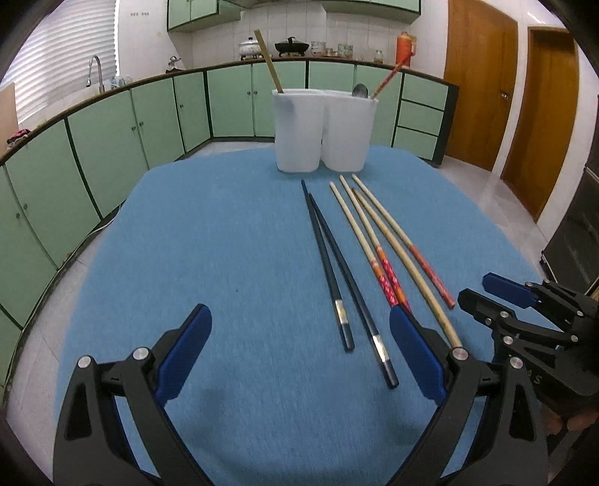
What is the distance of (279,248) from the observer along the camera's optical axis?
21.8 cm

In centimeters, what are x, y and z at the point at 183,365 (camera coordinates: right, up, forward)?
(-4.7, -4.8, 7.4)

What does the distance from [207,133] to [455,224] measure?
222.7cm

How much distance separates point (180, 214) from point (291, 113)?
0.631 feet

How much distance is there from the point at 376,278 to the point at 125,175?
1549mm

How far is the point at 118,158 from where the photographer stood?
3.262ft

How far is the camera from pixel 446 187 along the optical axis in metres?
0.334

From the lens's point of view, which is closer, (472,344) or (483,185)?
(472,344)

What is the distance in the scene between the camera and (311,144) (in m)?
0.307

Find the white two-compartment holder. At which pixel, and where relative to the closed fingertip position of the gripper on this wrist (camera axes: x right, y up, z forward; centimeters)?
(324, 131), offset (3.3, 20.0, 17.2)

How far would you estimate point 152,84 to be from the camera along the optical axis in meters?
1.026

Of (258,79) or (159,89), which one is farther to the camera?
(258,79)

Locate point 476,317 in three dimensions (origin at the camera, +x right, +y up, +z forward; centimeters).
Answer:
(12.5, -5.1, 12.2)

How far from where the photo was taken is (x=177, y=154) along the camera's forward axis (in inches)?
60.69

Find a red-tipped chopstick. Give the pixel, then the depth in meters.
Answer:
[389,76], 0.227 meters

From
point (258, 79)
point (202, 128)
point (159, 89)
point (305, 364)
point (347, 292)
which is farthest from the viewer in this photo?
point (202, 128)

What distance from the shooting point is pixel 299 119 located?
273 mm

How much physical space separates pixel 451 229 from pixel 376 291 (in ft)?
0.511

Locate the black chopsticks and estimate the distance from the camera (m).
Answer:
(332, 280), 0.186 m

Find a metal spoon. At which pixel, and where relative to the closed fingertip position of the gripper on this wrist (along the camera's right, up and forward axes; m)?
[361, 90], offset (0.095, 0.279, 0.164)

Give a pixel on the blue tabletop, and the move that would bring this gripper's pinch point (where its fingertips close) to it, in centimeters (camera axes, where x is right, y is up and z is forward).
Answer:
[194, 239], offset (-11.2, 4.1, 9.6)

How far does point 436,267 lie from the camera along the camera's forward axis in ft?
0.663
